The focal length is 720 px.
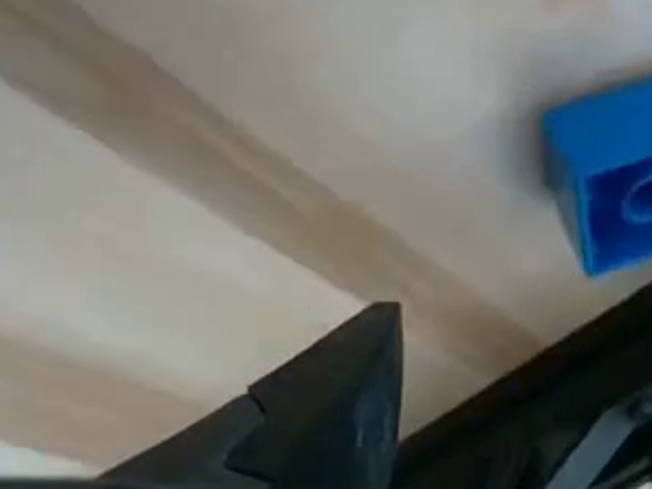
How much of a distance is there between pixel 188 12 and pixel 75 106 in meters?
0.03

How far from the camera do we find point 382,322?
10.0 centimetres

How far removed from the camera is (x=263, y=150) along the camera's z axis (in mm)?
147

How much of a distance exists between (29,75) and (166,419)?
112 mm

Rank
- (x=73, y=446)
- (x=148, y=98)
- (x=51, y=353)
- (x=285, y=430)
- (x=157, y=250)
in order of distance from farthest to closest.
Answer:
(x=73, y=446) → (x=51, y=353) → (x=157, y=250) → (x=148, y=98) → (x=285, y=430)

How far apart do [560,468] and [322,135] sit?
12.2 cm

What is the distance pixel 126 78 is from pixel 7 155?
0.03 metres

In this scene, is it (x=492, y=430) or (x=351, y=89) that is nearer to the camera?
(x=351, y=89)

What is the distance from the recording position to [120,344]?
186 mm

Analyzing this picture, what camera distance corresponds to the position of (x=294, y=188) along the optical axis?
0.16 meters

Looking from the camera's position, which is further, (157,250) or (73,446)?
(73,446)

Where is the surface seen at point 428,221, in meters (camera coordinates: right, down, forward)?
(0.025, -0.005, 0.168)

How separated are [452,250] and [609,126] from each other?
53 mm

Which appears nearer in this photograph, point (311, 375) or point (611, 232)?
point (311, 375)

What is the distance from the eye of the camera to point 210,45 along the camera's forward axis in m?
0.13

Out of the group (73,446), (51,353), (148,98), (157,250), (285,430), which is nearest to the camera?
(285,430)

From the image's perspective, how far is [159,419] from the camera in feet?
0.69

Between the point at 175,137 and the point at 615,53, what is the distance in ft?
0.29

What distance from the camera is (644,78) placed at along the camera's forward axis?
0.14 meters

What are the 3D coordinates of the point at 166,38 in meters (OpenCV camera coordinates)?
(-0.026, -0.035, 0.128)

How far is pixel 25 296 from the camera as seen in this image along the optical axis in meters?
0.17

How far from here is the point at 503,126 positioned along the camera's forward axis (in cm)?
14.9

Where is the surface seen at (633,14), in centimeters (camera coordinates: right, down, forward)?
(6.1, -4.6, 13.2)
